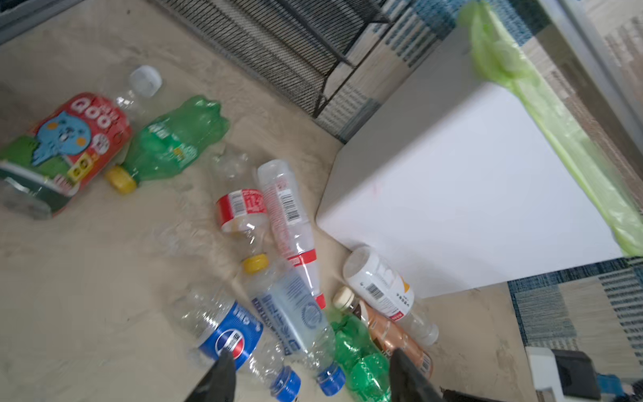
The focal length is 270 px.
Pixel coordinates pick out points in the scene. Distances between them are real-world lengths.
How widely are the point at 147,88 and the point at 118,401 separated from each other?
0.34 m

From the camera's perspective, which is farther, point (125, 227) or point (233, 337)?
point (125, 227)

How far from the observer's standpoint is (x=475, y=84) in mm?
251

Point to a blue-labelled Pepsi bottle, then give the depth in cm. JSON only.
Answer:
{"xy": [230, 341], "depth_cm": 25.0}

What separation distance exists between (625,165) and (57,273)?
93.9 cm

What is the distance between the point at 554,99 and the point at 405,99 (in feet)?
0.60

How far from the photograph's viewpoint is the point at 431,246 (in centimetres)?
39.6

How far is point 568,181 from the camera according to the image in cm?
27.2

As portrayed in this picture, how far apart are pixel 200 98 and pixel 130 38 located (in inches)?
6.66

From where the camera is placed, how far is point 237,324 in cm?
25.9

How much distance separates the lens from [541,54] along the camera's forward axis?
45.5 cm

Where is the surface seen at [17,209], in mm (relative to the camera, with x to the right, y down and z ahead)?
(-278, 8, 238)

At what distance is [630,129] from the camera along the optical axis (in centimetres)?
48.6

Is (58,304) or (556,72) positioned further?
(556,72)

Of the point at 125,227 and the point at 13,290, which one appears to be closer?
the point at 13,290

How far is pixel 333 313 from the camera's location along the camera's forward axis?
38.5cm

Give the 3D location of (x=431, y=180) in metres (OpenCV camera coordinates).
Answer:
(0.128, -0.022, 0.317)

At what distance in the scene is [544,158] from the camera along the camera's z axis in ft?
0.86
